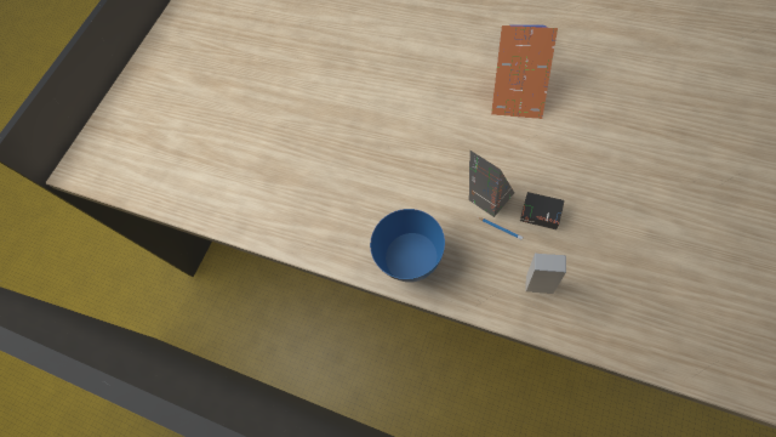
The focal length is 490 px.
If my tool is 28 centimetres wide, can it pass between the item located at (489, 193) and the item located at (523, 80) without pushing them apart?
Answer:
nope
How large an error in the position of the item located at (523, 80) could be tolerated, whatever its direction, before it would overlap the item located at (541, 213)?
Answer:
20 centimetres
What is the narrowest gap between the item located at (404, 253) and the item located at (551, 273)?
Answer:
15 centimetres
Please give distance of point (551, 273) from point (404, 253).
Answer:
29 centimetres
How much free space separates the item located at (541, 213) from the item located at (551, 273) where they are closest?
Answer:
10 centimetres
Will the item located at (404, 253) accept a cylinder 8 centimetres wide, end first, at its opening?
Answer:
yep
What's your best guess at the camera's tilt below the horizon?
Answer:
64°
